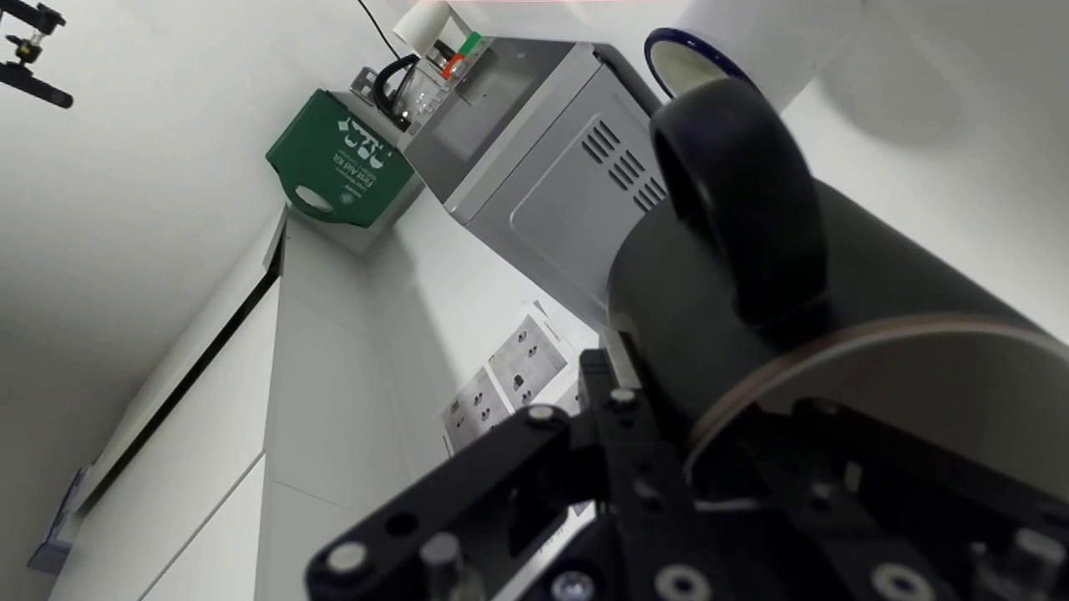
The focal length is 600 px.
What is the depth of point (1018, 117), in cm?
30.2
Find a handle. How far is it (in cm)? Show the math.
Pixel: (725, 148)
Edges: (692, 90), (800, 305)
Size in pixels = √((800 - 692)² + (305 - 90)²) = 241 px
Real size ≈ 4.9 cm
Depth = focal length · real size / size in pixels = 600 · 4.9 / 241 = 12.2 cm
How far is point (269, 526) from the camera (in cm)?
59.2
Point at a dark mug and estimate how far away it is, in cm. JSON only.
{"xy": [781, 303], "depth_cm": 11.8}
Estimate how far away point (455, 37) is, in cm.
102.5
